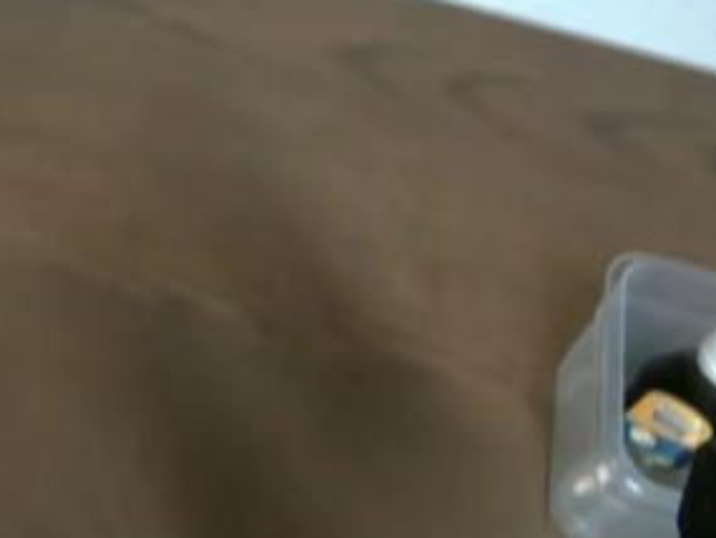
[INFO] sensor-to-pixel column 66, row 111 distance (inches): 21.4
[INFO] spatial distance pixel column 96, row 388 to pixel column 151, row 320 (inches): 2.0
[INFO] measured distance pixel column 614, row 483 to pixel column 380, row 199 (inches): 9.5
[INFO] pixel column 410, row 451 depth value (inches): 18.3
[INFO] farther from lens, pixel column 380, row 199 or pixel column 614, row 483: pixel column 380, row 199
